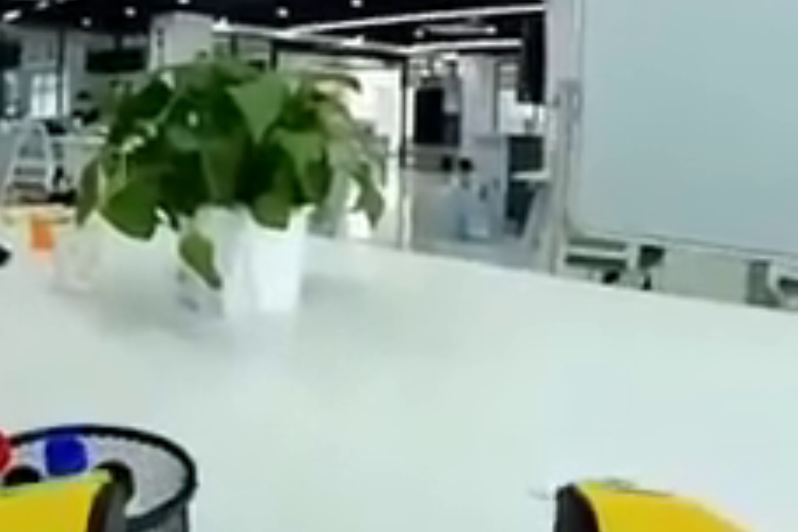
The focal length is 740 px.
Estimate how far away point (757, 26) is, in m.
1.090
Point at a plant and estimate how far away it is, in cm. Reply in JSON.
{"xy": [218, 131], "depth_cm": 76.7}
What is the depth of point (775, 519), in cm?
35.0
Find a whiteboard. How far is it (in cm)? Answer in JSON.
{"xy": [740, 127], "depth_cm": 112.4}
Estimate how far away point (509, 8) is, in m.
5.268
